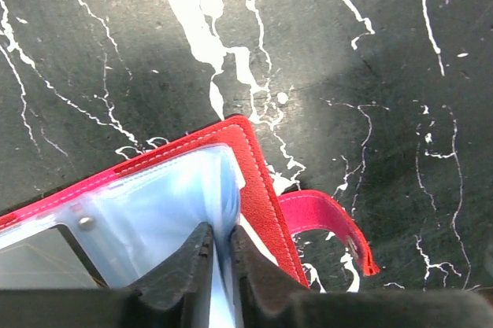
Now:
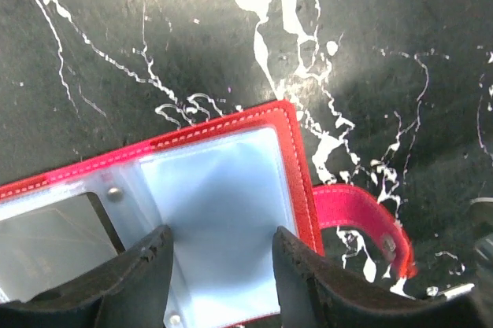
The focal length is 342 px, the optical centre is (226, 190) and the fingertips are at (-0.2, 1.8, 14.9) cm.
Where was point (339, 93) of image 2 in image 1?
[290, 138]
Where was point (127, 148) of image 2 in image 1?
[93, 177]
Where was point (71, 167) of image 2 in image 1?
[39, 202]
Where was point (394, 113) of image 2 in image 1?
[341, 157]
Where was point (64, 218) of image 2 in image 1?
[37, 252]
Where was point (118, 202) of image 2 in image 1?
[90, 231]
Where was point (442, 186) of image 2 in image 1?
[388, 222]
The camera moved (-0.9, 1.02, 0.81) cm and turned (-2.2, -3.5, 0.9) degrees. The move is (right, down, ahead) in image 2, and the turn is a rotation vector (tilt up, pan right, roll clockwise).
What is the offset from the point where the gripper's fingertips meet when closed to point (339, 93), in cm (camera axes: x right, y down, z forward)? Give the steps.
In image 1: (290, 138)
Lens distortion: small
Without the rotation = (290, 138) rotated by (2.2, 3.5, -0.9) degrees = (311, 122)
Shift in y = 122 - 93 = 29 px
Pixels from centre = 122 - 190 = -68 px
Depth = (focal length · move down - pixels from centre · move ahead) / shift = (342 · 1.02 - (-68) · 0.81) / 29 = (348.84 - (-55.08)) / 29 = 403.92 / 29 = 13.9 cm
Right of the camera = (x - centre x) · depth / focal length = (339 - 226) · 13.9 / 342 = 4.6 cm
Down from the camera = (y - centre y) · depth / focal length = (93 - 190) · 13.9 / 342 = -3.9 cm
From the fingertips = (right, down, depth) - fingertips = (4.6, -3.9, 13.9) - (-0.2, 1.8, 14.9) = (4.8, -5.7, -1.0) cm
Between the fingers? no
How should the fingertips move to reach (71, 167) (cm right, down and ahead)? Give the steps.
In image 1: (39, 202)
Lens distortion: small
Without the rotation = (39, 202) rotated by (2.2, 3.5, -0.9) degrees = (66, 191)
Shift in y = 191 - 167 = 24 px
Pixels from centre = 191 - 190 = 1 px
Depth = (focal length · move down - pixels from centre · move ahead) / shift = (342 · 1.02 - 1 · 0.81) / 24 = (348.84 - 0.81) / 24 = 348.03 / 24 = 14.5 cm
Right of the camera = (x - centre x) · depth / focal length = (71 - 226) · 14.5 / 342 = -6.6 cm
Down from the camera = (y - centre y) · depth / focal length = (167 - 190) · 14.5 / 342 = -1.0 cm
From the fingertips = (right, down, depth) - fingertips = (-6.6, -1.0, 14.5) - (-0.2, 1.8, 14.9) = (-6.4, -2.8, -0.4) cm
Between the fingers? no
